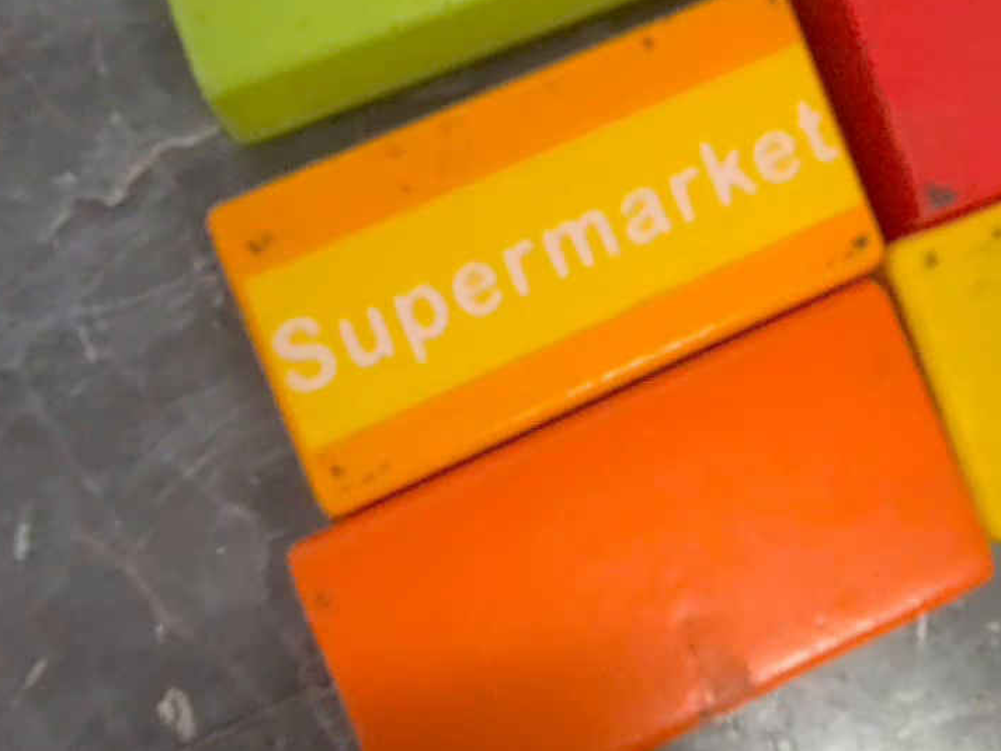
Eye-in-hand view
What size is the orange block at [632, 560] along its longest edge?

60 mm

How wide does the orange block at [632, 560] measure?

29 mm

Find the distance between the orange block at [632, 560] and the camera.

87 mm

